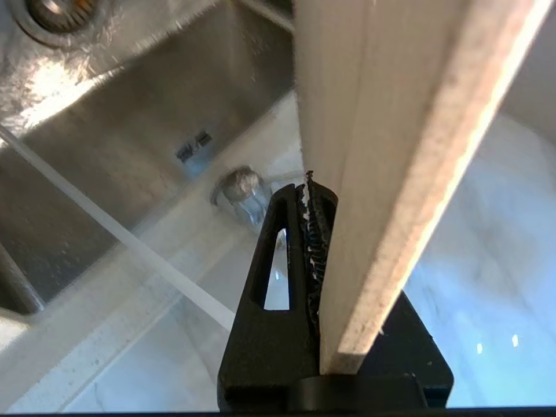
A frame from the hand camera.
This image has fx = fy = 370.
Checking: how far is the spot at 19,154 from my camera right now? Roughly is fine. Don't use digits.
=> Four hundred forty-four millimetres.
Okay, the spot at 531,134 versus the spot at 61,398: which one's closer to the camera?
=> The spot at 61,398.
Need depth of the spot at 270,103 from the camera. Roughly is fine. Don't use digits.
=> Four hundred ninety-six millimetres.
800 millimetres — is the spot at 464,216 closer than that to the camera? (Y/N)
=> Y.
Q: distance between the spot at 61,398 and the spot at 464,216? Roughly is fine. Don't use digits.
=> Five hundred eighty-five millimetres.
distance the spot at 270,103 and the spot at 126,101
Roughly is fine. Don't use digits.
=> One hundred eighty-eight millimetres.
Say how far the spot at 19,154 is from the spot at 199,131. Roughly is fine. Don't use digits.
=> Two hundred seventeen millimetres.
